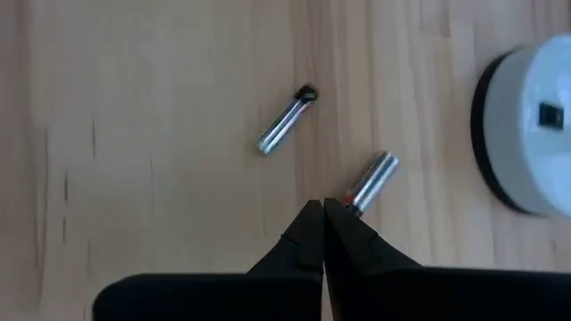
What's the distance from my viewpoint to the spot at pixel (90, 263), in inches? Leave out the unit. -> 4.7
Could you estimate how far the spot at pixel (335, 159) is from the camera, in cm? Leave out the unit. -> 16.1
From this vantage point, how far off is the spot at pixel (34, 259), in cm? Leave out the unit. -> 11.4
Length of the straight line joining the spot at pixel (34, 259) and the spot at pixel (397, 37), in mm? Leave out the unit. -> 215
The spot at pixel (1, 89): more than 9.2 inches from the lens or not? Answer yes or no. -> no
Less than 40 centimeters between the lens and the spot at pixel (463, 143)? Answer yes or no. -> yes
